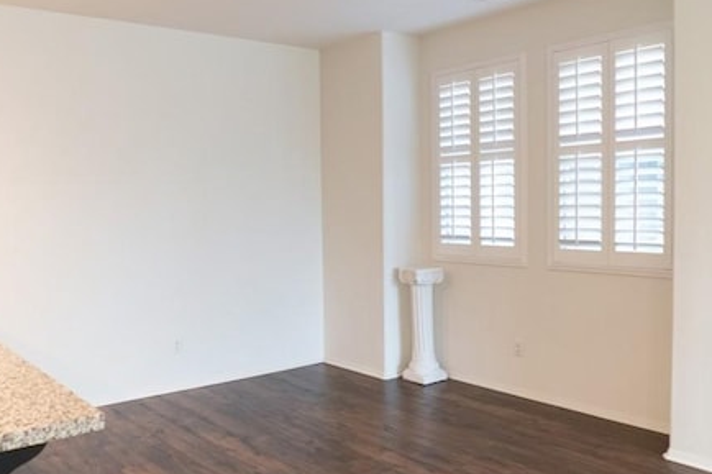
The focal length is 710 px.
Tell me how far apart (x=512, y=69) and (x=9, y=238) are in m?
3.52

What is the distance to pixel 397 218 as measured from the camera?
5.54m

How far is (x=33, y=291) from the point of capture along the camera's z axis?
15.3 ft

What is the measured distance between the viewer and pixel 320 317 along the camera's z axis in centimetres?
614

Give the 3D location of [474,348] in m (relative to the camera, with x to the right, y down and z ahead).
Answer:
(0.89, 0.84, 5.28)

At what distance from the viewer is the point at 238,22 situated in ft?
16.4

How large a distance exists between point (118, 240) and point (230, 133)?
1.19 meters

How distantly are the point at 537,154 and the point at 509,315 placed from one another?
116cm

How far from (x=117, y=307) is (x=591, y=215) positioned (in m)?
3.29

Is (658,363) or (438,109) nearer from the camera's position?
(658,363)

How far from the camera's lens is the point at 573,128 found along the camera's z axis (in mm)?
4485

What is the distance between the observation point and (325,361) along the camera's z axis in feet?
20.2

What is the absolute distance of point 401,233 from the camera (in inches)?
219

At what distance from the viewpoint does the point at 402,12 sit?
4795mm

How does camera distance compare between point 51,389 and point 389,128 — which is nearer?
point 51,389

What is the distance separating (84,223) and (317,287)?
80.0 inches

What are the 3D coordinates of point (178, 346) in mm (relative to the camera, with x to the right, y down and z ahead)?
(-1332, 824, 5321)

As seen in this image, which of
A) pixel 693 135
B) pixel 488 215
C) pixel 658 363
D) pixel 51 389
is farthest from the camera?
pixel 488 215

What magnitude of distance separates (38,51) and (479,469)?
3.76m

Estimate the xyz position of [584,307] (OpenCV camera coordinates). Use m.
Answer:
(1.48, 0.45, 4.52)

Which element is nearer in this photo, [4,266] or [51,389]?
[51,389]

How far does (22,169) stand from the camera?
4605 millimetres

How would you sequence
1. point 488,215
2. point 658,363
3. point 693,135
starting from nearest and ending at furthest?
point 693,135 < point 658,363 < point 488,215
